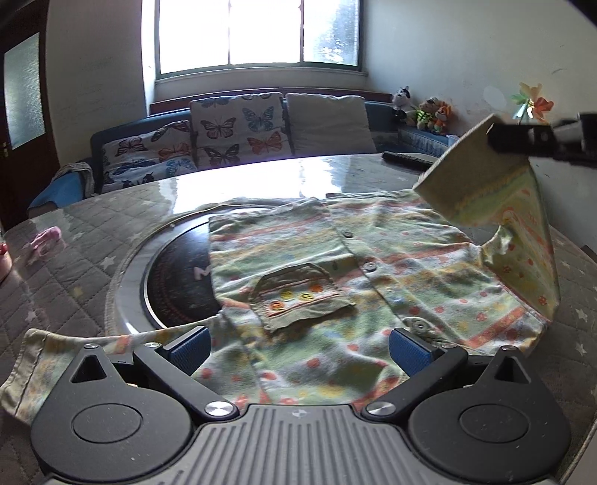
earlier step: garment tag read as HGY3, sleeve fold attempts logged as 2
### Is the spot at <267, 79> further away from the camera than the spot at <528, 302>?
Yes

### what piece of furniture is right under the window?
a sofa

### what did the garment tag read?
HGY3

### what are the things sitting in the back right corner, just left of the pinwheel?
stuffed toys

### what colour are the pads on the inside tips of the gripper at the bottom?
blue

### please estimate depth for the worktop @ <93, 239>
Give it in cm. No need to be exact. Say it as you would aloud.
Thirty-four centimetres

